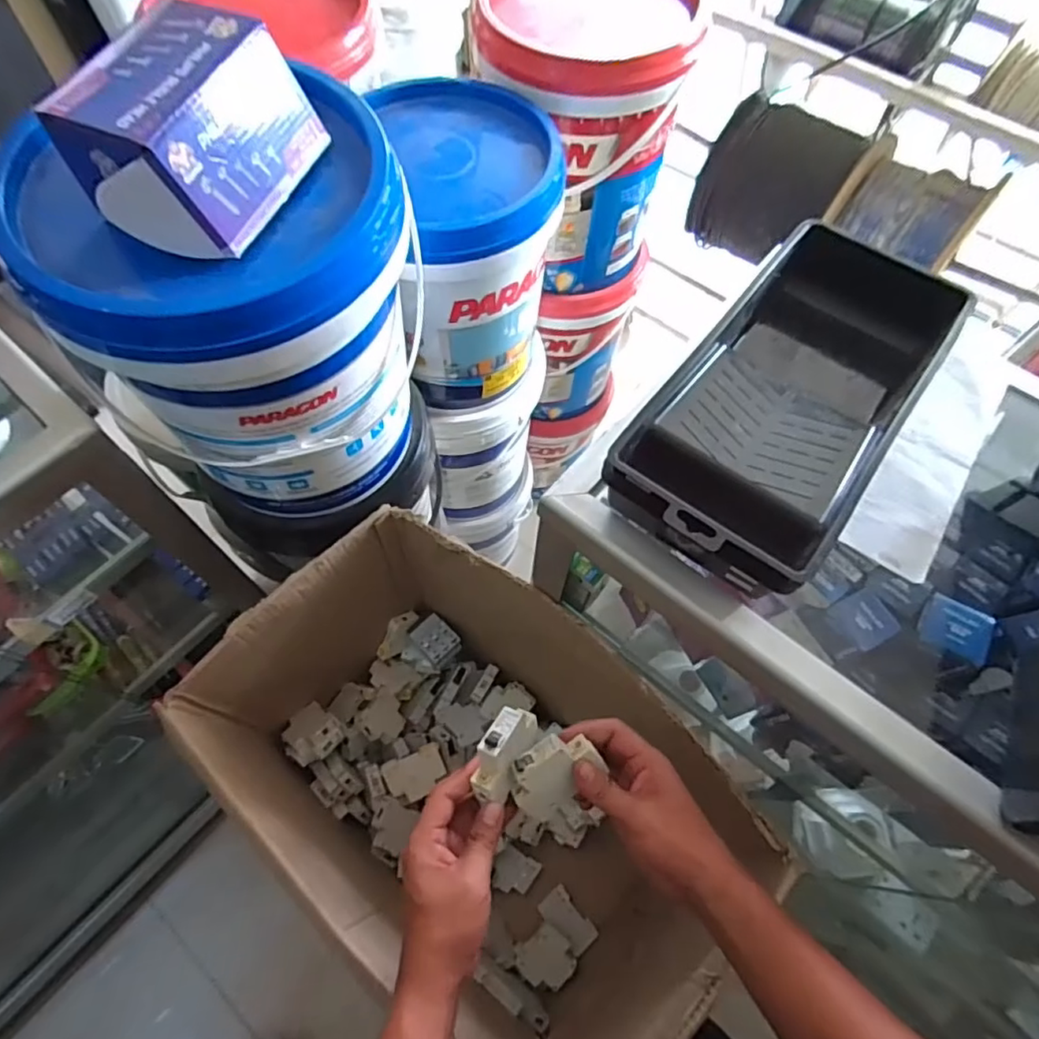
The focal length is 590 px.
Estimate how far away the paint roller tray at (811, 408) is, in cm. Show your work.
Edge pixels: (873, 248), (687, 558)
True span ≈ 28.6 cm
Span in pixels = √((873 − 687)² + (558 − 248)²) = 362 px
Depth = focal length × true span / span in pixels = 590 × 28.6 / 362 = 46.6 cm
